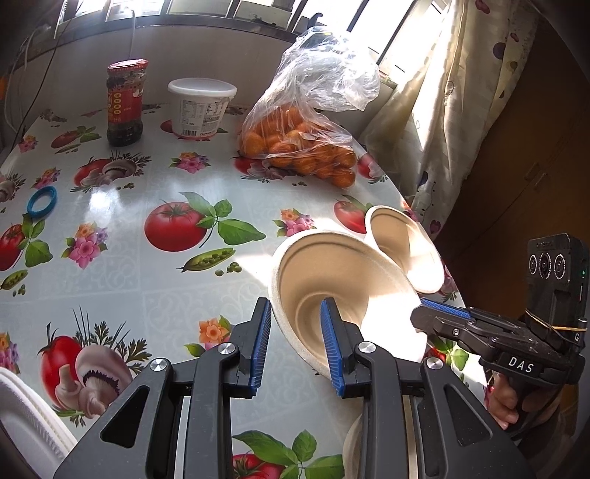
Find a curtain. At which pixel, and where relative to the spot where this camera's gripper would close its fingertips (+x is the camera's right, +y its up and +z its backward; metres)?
[443, 111], offset (0.374, 0.377, -0.268)

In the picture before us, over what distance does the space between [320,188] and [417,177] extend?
1.181 ft

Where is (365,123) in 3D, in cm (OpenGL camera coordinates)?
(22.7, 38.9, -60.9)

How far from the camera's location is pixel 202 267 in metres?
0.200

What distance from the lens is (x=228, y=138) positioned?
361 mm

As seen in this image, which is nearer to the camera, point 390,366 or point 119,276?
point 390,366

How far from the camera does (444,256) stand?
0.850 m

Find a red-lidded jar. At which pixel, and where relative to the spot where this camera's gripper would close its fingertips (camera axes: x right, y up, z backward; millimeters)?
[125,103], offset (-240, 241, -77)

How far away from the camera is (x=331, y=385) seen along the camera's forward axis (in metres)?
0.173

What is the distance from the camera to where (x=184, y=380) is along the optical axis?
6.5 centimetres

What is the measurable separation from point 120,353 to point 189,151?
0.950 ft

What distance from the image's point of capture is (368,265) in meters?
0.198

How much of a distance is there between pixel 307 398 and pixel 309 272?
0.357 ft

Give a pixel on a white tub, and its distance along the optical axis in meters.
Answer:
(201,107), 0.277 meters

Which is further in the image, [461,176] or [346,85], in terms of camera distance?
[461,176]

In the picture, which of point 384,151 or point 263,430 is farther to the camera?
point 384,151

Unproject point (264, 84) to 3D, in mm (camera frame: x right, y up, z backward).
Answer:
(-68, 376, -421)

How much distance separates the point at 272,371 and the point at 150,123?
445 millimetres

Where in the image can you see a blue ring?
(41, 200)

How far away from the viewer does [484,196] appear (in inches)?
26.11

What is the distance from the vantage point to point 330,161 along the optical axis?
0.345m
